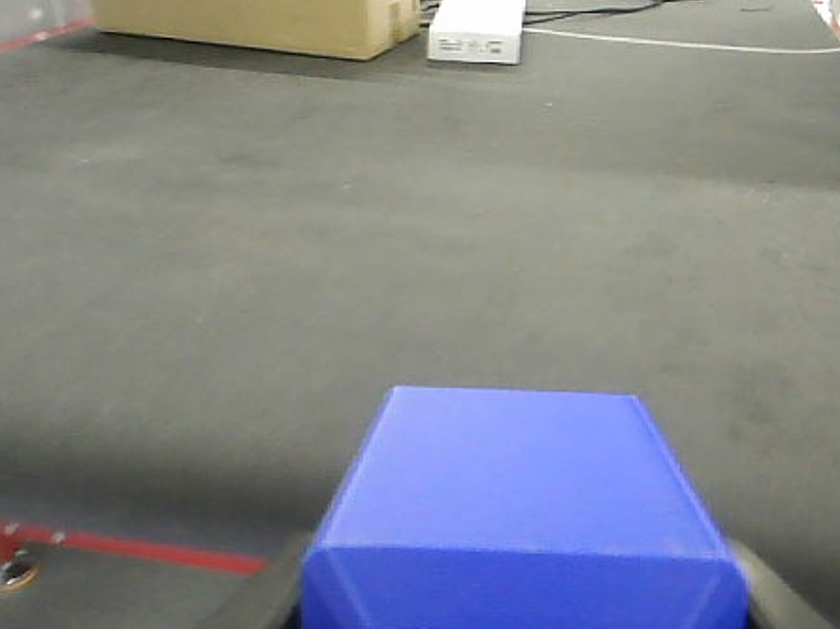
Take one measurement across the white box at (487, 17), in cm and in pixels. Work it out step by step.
True size ≈ 13.7 cm
Endpoints: (437, 14), (522, 20)
Size in pixels = √((522 − 437)² + (20 − 14)²) = 85 px
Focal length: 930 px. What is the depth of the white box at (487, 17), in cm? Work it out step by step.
Depth = focal length × true size ÷ size in pixels = 930 × 13.7 ÷ 85 = 149.9 cm
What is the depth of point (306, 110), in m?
1.156
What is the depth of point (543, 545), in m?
0.094
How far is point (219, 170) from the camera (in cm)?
95.3
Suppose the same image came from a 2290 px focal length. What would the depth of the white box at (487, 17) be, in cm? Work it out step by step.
Depth = focal length × true size ÷ size in pixels = 2290 × 13.7 ÷ 85 = 369.1 cm
